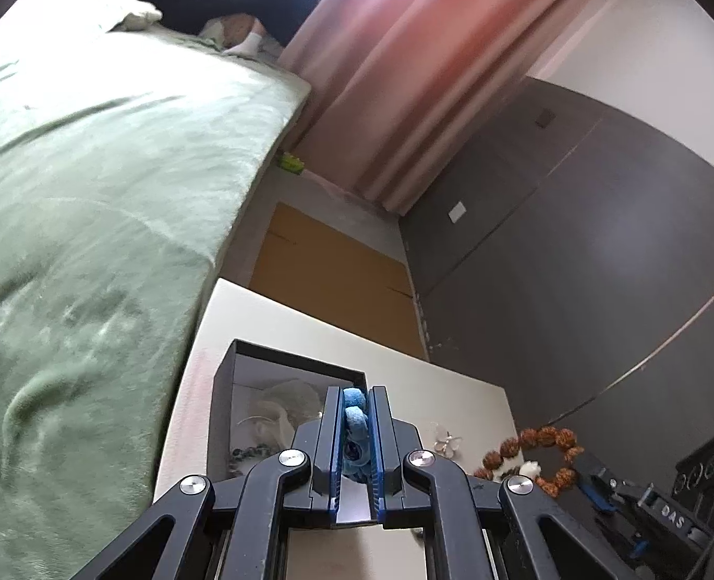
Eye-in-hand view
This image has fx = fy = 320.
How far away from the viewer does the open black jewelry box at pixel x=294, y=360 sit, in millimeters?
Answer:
Around 212 mm.
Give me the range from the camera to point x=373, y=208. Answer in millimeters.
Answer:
Around 1750 mm.
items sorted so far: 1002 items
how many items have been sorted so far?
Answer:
1002 items have been sorted so far.
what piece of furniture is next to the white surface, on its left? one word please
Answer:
bed
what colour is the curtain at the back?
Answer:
pinkish
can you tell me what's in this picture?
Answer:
a black gripper holds something blue and fuzzy over an open box on a white surface, with a bed on the left and a brown beaded bracelet hanging from another gripper on the right.
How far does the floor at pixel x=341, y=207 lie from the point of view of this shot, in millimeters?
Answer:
Around 1551 mm.
